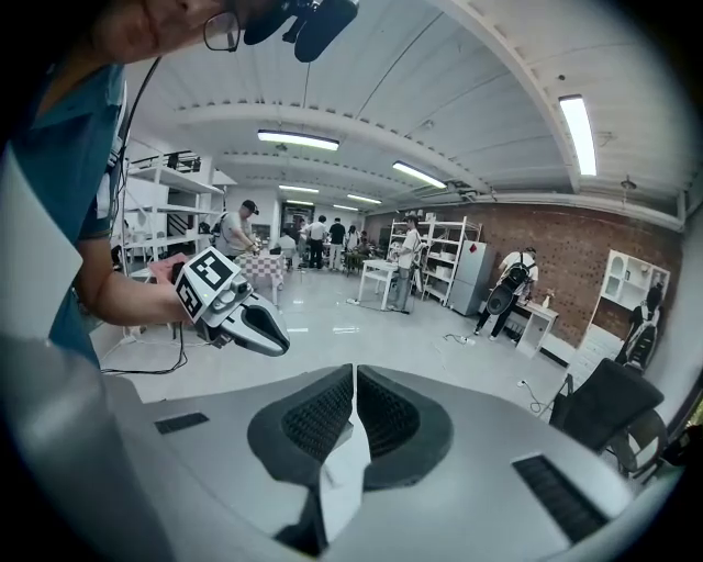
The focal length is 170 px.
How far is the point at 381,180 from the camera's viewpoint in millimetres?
4710

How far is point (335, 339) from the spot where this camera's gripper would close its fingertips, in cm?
226.3

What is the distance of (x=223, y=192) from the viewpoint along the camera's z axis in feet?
9.639

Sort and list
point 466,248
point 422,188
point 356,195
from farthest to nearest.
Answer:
1. point 356,195
2. point 422,188
3. point 466,248

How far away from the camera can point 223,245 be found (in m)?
2.431

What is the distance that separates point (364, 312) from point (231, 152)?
531.8 centimetres

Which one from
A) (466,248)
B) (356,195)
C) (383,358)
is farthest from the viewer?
(356,195)

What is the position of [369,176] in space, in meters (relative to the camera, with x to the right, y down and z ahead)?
(0.503, -3.261, 4.558)

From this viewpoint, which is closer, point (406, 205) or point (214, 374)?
point (214, 374)

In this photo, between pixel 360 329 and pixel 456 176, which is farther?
pixel 456 176

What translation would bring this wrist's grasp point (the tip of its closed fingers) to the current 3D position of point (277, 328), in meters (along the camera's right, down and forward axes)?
(-0.123, 0.027, 0.158)

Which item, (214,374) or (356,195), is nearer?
(214,374)

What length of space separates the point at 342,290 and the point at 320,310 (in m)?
1.268

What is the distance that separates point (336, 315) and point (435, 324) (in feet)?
6.265

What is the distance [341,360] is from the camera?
1854 millimetres

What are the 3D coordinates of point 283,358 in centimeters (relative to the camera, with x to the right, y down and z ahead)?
(-80.3, 88.3, 174.6)

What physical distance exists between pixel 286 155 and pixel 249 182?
2.641 meters

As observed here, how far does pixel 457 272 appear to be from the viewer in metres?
3.727

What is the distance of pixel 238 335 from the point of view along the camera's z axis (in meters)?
0.210

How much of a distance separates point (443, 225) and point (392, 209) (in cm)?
273.7

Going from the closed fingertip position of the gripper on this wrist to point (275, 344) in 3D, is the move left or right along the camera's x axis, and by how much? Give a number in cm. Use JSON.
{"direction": "left", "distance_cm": 11.8}

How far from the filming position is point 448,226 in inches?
171.04

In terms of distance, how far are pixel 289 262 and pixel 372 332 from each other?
3679 mm

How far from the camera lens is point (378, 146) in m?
2.707

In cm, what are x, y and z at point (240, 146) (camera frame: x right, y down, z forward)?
(-277.1, -333.5, 290.1)

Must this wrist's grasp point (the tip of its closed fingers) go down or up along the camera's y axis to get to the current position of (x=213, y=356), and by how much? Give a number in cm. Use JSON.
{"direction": "down", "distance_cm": 80.7}

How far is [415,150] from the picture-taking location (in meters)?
2.503
